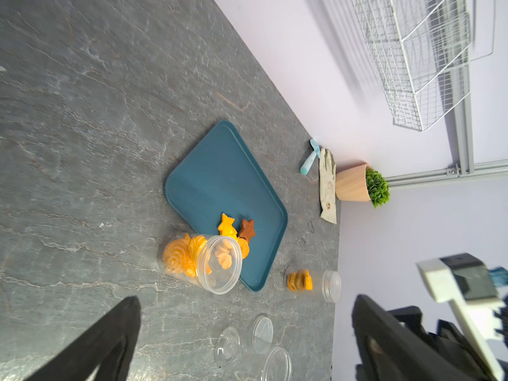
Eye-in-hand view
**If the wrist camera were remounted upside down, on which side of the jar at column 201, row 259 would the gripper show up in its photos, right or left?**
left

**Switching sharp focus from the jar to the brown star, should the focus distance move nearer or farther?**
farther

